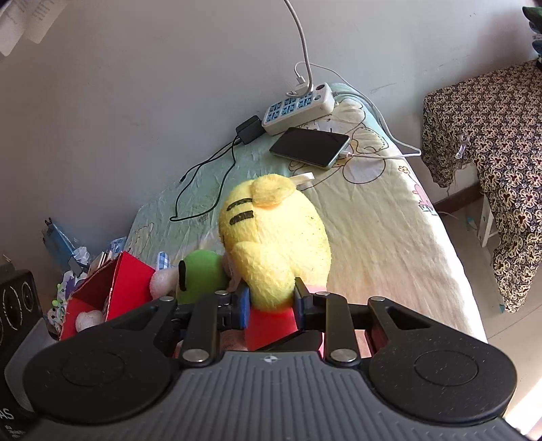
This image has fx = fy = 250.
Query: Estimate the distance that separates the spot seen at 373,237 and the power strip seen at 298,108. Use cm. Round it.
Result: 34 cm
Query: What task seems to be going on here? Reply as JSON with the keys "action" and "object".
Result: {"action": "gripping or picking up", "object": "soft yellow item with black marks"}
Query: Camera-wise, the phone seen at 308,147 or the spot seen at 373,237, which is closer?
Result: the spot seen at 373,237
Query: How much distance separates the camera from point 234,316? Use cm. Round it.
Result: 10 cm
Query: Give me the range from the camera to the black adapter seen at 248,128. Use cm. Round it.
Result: 58 cm
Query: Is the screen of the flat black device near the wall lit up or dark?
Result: Its screen is dark.
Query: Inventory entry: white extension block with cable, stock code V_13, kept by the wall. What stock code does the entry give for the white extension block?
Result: Stock code V_13
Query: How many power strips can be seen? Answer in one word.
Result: One
